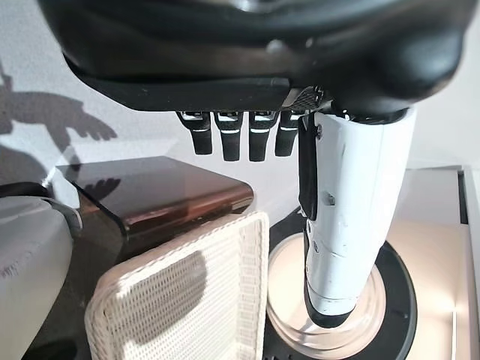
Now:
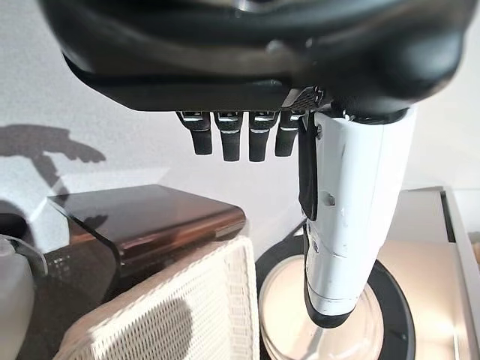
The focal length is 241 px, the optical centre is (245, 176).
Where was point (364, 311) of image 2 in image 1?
[368, 290]
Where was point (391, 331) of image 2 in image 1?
[393, 311]
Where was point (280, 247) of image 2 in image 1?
[285, 223]
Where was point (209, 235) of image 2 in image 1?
[219, 210]
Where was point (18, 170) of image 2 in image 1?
[26, 139]
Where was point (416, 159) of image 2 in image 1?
[435, 136]
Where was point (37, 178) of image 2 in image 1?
[46, 147]
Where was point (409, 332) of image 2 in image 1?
[412, 312]
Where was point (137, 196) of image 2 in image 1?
[145, 168]
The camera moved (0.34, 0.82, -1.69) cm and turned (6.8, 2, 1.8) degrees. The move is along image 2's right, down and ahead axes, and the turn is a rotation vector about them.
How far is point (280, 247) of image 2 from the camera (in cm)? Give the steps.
Same point in image 1: (285, 223)
Lens distortion: small
Corrected for the turn = (285, 223) rotated by (-6.8, -2, -1.8) degrees = (279, 252)
Parallax in y = 252 - 247 = 5 px, too small to triangulate
Depth by eye ≈ 68.4 cm
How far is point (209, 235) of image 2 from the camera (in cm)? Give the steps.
Same point in image 1: (219, 210)
Lens distortion: small
Corrected for the turn = (219, 210) rotated by (-6.8, -2, -1.8) degrees = (211, 241)
Parallax in y = 241 - 235 = 6 px, too small to triangulate
Depth by eye ≈ 45.9 cm
